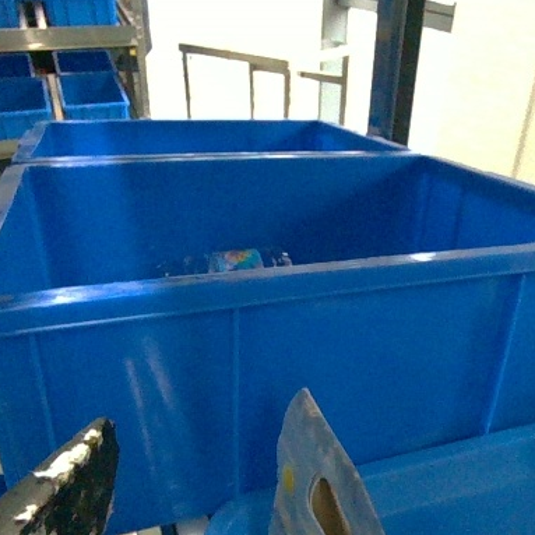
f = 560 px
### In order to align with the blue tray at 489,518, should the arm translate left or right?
right

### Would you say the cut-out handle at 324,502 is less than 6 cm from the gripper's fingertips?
no

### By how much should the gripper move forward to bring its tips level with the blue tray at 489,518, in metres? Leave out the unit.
0.182

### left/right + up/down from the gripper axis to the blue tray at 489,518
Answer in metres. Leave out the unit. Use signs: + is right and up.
0.117, -0.252

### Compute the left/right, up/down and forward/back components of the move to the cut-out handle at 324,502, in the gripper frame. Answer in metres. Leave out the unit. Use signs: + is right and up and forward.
-0.002, -0.106, 0.075

